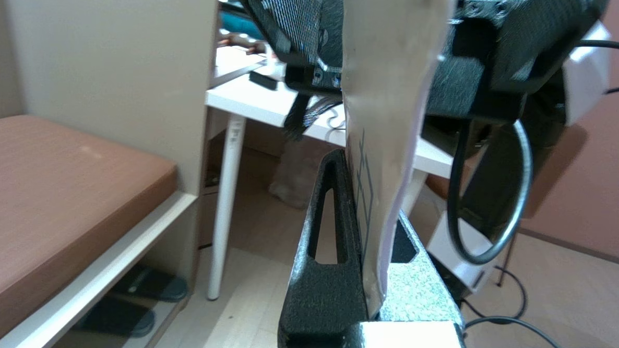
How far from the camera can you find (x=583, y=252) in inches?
86.36

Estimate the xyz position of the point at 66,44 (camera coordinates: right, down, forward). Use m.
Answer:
(-0.576, -0.308, 0.813)

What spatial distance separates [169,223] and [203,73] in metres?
0.361

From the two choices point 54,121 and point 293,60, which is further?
point 54,121

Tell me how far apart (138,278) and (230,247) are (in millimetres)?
413

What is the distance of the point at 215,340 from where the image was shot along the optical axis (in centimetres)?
104.4

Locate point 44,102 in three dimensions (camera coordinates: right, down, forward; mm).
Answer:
(-697, -188, 903)

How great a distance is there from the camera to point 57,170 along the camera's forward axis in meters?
0.735

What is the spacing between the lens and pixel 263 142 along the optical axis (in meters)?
2.135

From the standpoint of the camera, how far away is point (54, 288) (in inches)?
22.74

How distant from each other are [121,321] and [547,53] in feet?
3.545

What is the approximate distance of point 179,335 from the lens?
1.034 m

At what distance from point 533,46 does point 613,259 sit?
285.2cm

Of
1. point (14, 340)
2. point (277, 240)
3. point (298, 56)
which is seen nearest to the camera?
point (298, 56)

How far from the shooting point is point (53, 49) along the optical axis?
2.710ft

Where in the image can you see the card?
(390, 86)

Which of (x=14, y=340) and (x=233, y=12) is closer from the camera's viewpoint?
(x=14, y=340)

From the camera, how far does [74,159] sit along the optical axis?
784 mm
